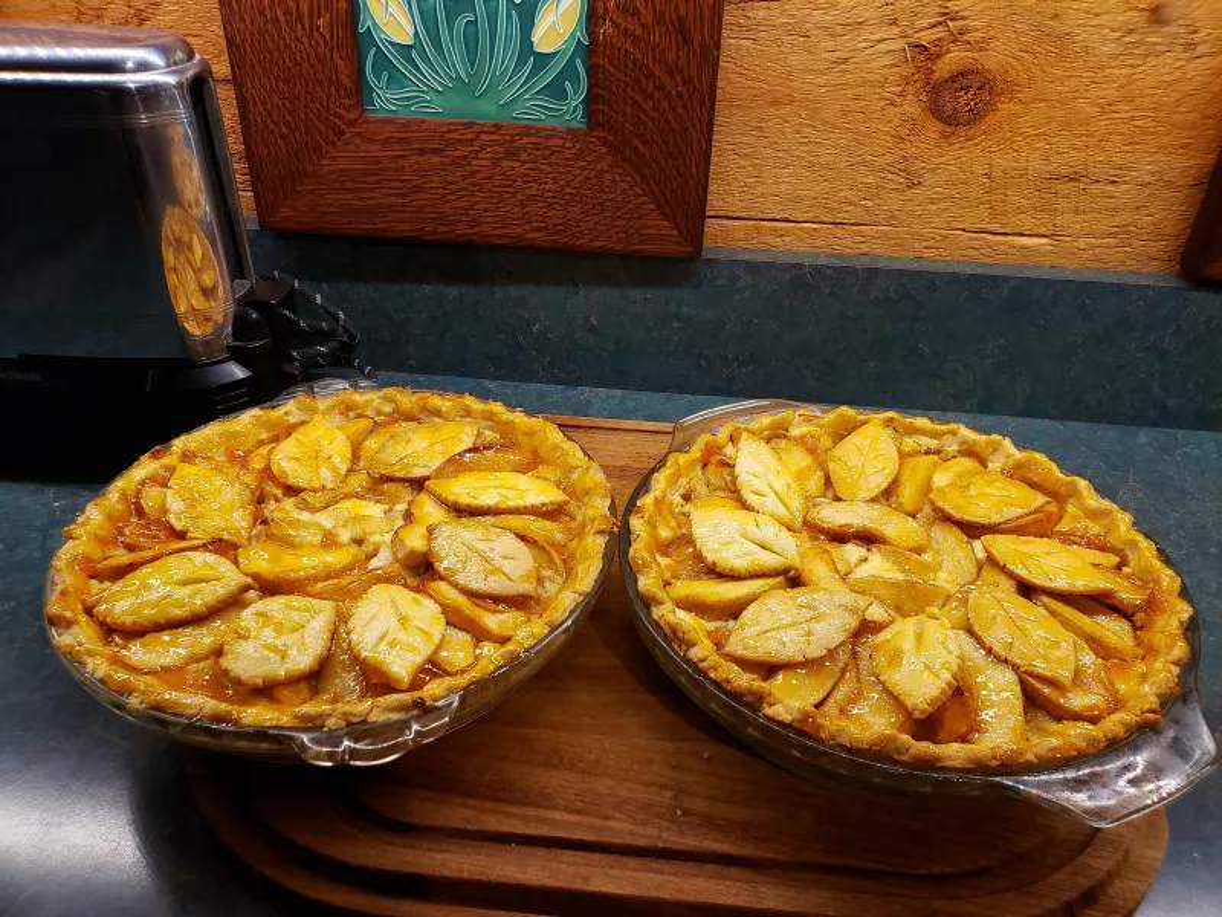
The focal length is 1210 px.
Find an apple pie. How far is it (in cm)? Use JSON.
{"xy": [332, 558], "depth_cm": 53.3}
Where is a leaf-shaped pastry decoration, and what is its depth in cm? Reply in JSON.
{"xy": [170, 592], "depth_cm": 50.2}
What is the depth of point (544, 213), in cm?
69.9
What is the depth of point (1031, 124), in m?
0.662
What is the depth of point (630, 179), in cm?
68.2
